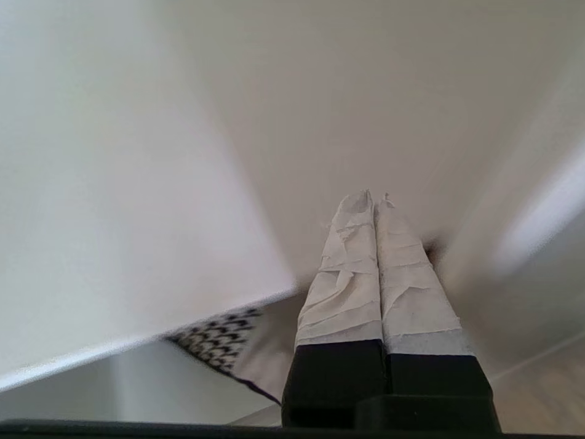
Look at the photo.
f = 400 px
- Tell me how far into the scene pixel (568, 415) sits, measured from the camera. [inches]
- 28.7 inches, roughly.
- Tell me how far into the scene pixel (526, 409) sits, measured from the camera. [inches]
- 29.0 inches, roughly.
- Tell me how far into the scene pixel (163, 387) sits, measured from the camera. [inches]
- 27.0 inches, roughly.
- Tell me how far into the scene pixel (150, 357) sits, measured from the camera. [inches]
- 28.1 inches, roughly.
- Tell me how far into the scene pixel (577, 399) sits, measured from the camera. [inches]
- 29.3 inches, roughly.
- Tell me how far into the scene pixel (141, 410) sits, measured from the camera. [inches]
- 26.1 inches, roughly.
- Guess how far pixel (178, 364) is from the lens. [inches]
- The depth is 27.8 inches.
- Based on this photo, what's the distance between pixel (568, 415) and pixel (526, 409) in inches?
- Roughly 3.2 inches.
